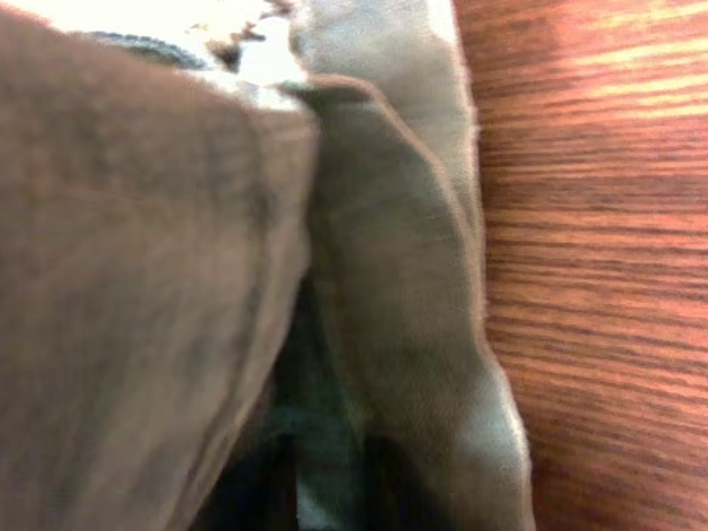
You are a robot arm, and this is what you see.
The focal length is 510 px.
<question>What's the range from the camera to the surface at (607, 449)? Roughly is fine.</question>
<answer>~3 inches.</answer>
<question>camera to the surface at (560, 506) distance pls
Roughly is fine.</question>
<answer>~3 inches.</answer>
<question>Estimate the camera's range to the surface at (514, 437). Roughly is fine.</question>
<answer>~3 inches.</answer>
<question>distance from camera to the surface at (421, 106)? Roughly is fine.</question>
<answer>~4 inches.</answer>
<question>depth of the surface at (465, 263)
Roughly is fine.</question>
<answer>~4 inches.</answer>
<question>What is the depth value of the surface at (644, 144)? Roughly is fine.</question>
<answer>~3 inches.</answer>
